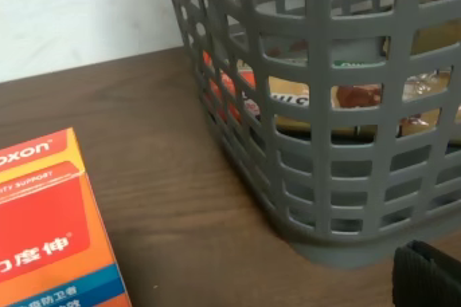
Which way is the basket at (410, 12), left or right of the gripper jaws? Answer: right
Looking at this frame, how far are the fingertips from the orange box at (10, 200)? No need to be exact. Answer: 10 cm
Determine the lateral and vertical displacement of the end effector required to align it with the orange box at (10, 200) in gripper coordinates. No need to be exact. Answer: 7 cm to the left, then 3 cm down
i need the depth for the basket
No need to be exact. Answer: 17 cm
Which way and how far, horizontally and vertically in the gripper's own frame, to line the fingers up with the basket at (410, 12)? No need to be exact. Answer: 9 cm to the right, then 3 cm up
